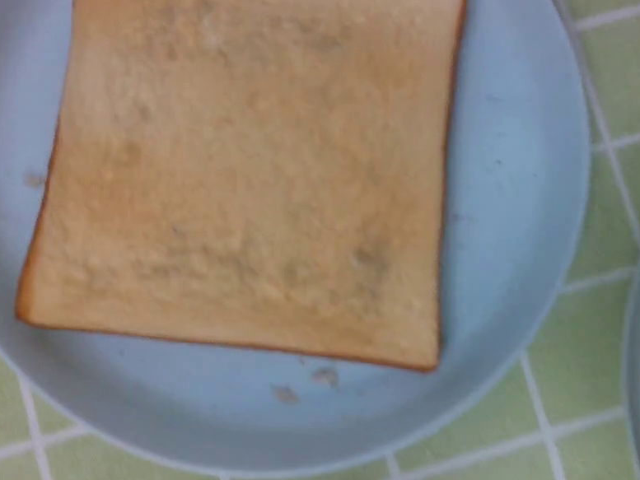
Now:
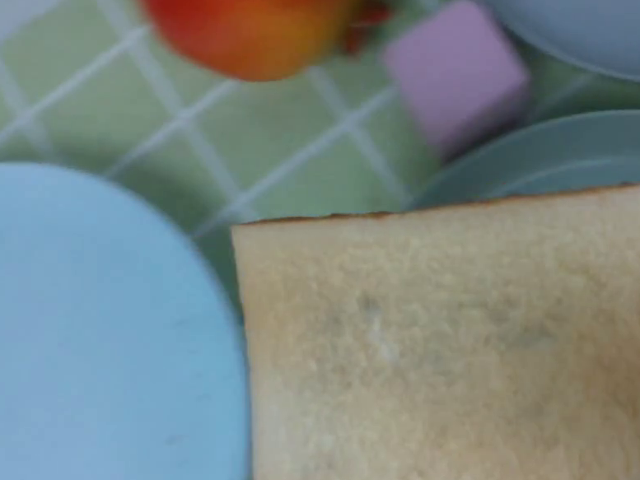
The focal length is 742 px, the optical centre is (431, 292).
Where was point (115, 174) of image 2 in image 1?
out of view
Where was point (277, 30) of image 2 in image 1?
out of view
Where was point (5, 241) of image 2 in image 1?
out of view
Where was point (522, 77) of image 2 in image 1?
out of view
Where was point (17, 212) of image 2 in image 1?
out of view
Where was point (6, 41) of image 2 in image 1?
out of view
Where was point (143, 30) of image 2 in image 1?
out of view
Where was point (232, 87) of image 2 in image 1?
out of view
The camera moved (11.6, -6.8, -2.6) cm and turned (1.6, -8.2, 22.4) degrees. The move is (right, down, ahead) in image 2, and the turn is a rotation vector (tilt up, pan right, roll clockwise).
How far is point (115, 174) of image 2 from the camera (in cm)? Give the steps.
Match in image 1: out of view, so can't triangulate
Depth by eye ≈ 28.4 cm
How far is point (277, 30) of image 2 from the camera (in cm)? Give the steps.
Match in image 1: out of view, so can't triangulate
Depth by eye ≈ 23.0 cm
